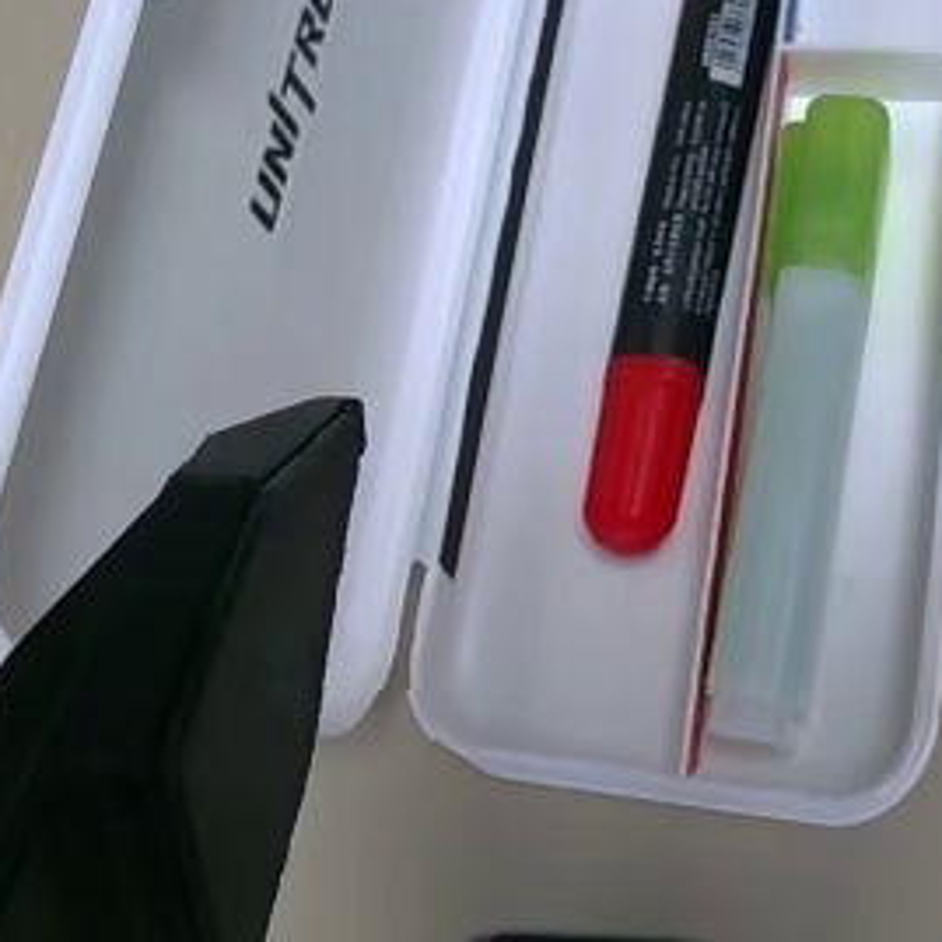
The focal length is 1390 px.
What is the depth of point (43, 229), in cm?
17.0
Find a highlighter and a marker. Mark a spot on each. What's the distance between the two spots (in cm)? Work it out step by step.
Highlighter: at (814, 414), depth ~ 23.0 cm
Marker: at (681, 236), depth ~ 24.6 cm
Difference in the image plane ~ 3.8 cm
Depth difference = 24.6 - 23.0 = 1.6 cm
Distance = sqrt(difference in the image plane**2 + depth difference**2) = sqrt(3.8**2 + 1.6**2) = 4.1 cm
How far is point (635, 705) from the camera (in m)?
0.233
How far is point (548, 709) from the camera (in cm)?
23.5
